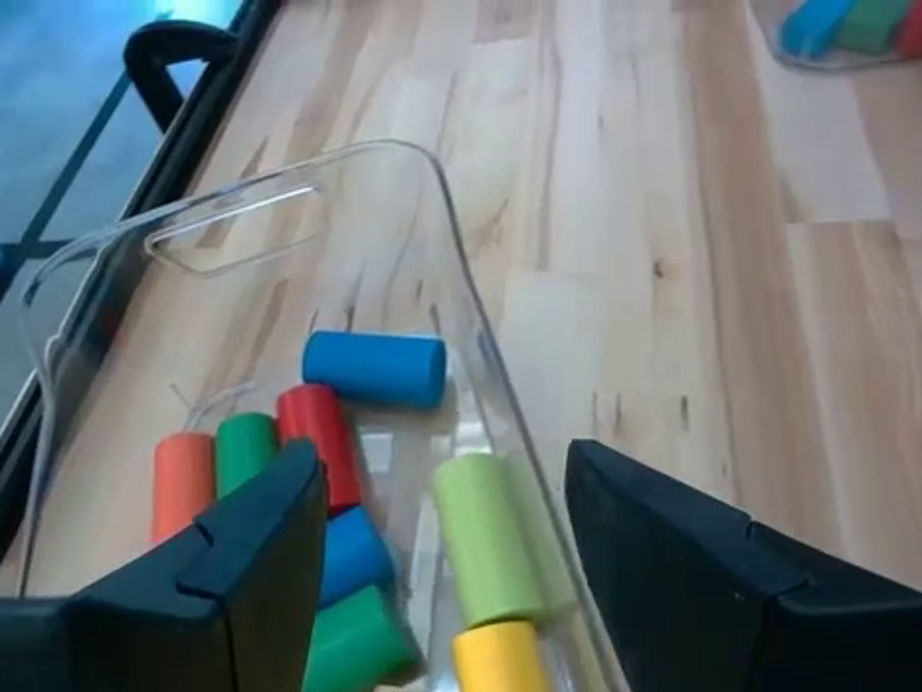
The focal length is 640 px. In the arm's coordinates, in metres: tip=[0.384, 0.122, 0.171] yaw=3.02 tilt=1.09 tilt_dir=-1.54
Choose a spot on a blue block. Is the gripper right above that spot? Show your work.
Blue block: at (384, 368)
Where the gripper would land: (535, 679)
Offset right in the picture ≈ -0.046 m
Offset up in the picture ≈ 0.126 m
Picture right, in the arm's axes = (cos(yaw), sin(yaw)) = (cos(3.02), sin(3.02)) = (-0.993, 0.121)
Picture up, in the arm's axes = (-sin(yaw), cos(yaw)) = (-0.121, -0.993)
Move = offset right · picture right + offset up · picture up = -0.046 · (-0.993, 0.121) + 0.126 · (-0.121, -0.993) = (0.030, -0.131) m
Target = tip + move = (0.384, 0.122) + (0.030, -0.131) = (0.414, -0.009) m
Length of the move = √(0.030² + (-0.131)²) = 0.134 m
Lined up (within 0.02 m)? 0.134 ≥ 0.02, so no
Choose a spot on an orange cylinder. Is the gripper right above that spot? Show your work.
Orange cylinder: at (186, 451)
Where the gripper would land: (535, 679)
Offset right in the picture ≈ -0.136 m
Offset up in the picture ≈ 0.097 m
Picture right, in the arm's axes = (cos(yaw), sin(yaw)) = (cos(3.02), sin(3.02)) = (-0.993, 0.121)
Picture up, in the arm's axes = (-sin(yaw), cos(yaw)) = (-0.121, -0.993)
Move = offset right · picture right + offset up · picture up = -0.136 · (-0.993, 0.121) + 0.097 · (-0.121, -0.993) = (0.123, -0.113) m
Target = tip + move = (0.384, 0.122) + (0.123, -0.113) = (0.507, 0.009) m
Length of the move = √(0.123² + (-0.113)²) = 0.167 m
Lined up (within 0.02 m)? 0.167 ≥ 0.02, so no
